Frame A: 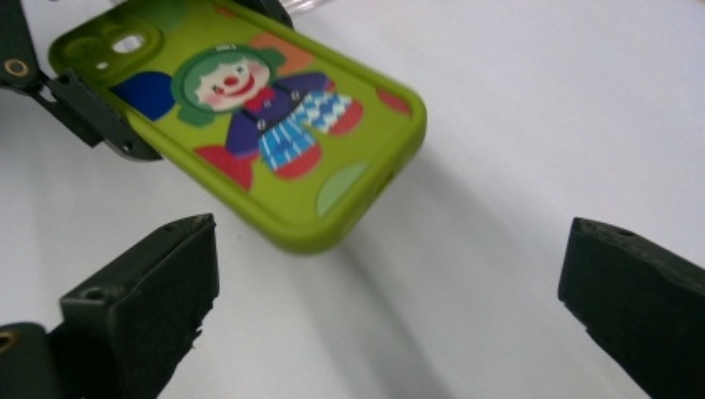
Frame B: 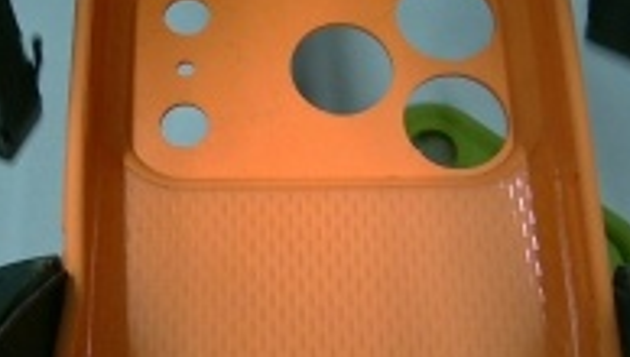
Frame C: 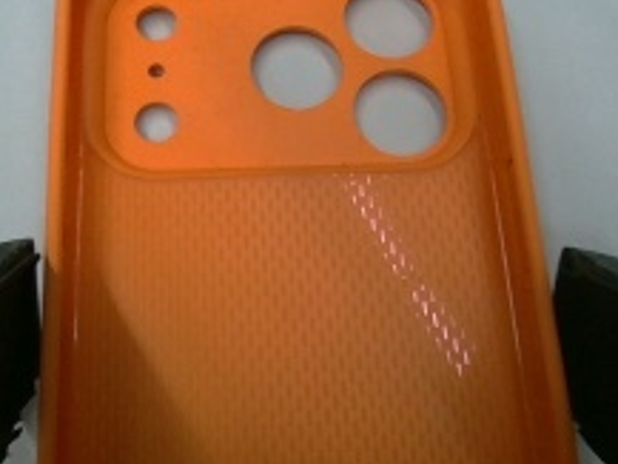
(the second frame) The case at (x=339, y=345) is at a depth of 0.088 meters.
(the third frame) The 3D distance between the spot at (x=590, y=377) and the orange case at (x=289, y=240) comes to 0.043 meters.
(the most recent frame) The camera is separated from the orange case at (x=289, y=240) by 0.093 meters.
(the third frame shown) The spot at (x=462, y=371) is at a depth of 0.091 meters.
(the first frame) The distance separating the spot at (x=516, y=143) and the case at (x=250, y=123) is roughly 0.161 meters.
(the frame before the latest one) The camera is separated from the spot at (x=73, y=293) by 0.082 meters.
